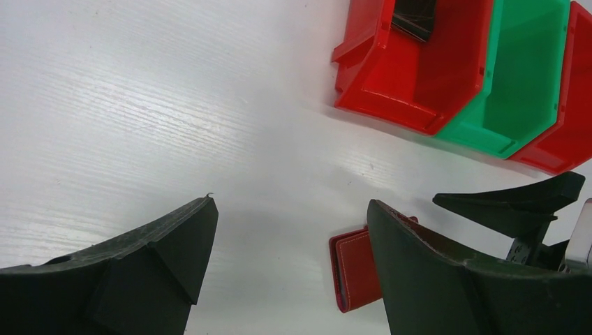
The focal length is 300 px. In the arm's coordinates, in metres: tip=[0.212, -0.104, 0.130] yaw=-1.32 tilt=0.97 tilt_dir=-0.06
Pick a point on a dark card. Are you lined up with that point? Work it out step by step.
Dark card: at (415, 13)
Going straight down, the gripper lands at: (238, 191)
Gap right in the picture: about 0.182 m
Gap up in the picture: about 0.186 m
Picture right, in the arm's axes = (cos(yaw), sin(yaw)) = (cos(-1.32), sin(-1.32)) = (0.248, -0.969)
Picture up, in the arm's axes = (-sin(yaw), cos(yaw)) = (0.969, 0.248)
Move = gap right * picture right + gap up * picture up = 0.182 * (0.248, -0.969) + 0.186 * (0.969, 0.248) = (0.225, -0.130) m
Target = tip + move = (0.212, -0.104) + (0.225, -0.130) = (0.437, -0.234) m
Length of the move = sqrt(0.225^2 + (-0.130)^2) = 0.260 m
Lined up (within 0.02 m)? 0.260 >= 0.02, so no
